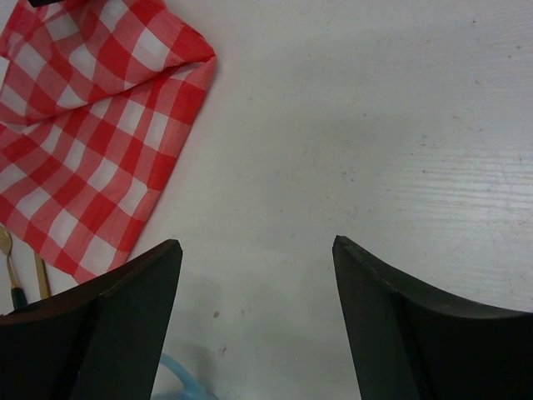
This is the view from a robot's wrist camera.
how far left or right do the fingers have to go to be in line with the cloth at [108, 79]
Report lengths in metres. No need to be exact. Format: JSON Use signs: + is right. -> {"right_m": -0.15}
What distance along the pointing axis separates the jaws from the cloth, in metres? No need to be exact. Format: JSON -> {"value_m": 0.21}
